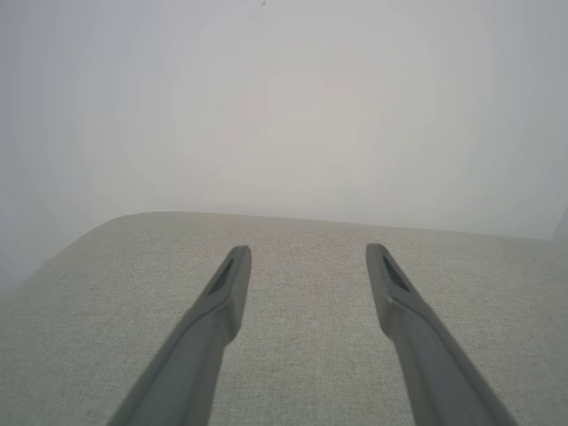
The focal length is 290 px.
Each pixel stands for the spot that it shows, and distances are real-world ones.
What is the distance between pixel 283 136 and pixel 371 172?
0.211 m

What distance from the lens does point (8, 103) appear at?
603 mm

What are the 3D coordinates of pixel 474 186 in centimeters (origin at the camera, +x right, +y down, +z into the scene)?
(45.5, -6.5, 64.7)

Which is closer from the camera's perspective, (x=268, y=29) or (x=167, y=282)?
(x=167, y=282)

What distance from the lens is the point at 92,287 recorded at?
13.52 inches

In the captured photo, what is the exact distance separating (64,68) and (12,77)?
0.349ft

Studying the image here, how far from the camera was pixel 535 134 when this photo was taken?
590mm

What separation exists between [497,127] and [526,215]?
26.0cm

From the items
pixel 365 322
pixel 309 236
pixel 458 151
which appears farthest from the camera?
pixel 458 151

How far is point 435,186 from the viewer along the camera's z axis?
2.139ft

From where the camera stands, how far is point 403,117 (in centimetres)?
59.1

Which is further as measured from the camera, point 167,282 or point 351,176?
point 351,176

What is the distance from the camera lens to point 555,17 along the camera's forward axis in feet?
1.611

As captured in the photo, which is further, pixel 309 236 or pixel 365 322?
pixel 309 236

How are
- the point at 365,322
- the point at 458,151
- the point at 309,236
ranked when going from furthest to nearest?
the point at 458,151 > the point at 309,236 > the point at 365,322

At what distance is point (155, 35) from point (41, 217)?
496 mm

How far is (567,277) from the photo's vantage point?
0.364 m

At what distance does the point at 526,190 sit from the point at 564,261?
1.010 ft

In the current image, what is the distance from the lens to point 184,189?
67.7 centimetres

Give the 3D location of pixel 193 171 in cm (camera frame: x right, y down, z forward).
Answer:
(-19.6, -9.1, 66.0)

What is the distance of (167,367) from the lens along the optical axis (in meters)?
0.063

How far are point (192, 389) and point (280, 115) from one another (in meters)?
0.593

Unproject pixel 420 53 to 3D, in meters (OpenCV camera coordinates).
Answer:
(0.264, -0.309, 0.538)
